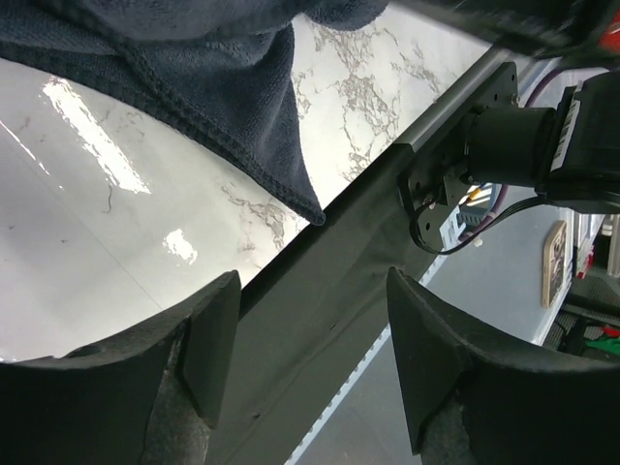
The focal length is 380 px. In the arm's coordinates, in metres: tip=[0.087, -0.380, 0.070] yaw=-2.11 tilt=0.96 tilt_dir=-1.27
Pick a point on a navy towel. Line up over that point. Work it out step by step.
Navy towel: pixel (203, 65)
Where the gripper would land: (227, 251)
Gap right in the image ≈ -0.016 m
Gap up in the image ≈ 0.084 m
Image right, in the arm's axes = (cos(yaw), sin(yaw)) = (cos(-2.11), sin(-2.11)) = (-0.513, -0.858)
Image up, in the arm's axes = (-sin(yaw), cos(yaw)) = (0.858, -0.513)
Move = gap right × image right + gap up × image up = -0.016 × (-0.513, -0.858) + 0.084 × (0.858, -0.513) = (0.080, -0.029) m
Goal = tip + move = (0.087, -0.380) + (0.080, -0.029) = (0.167, -0.409) m
Length of the move = √(0.080² + (-0.029)²) = 0.085 m
Lined up before the move (within 0.02 m)? 0.085 ≥ 0.02, so no
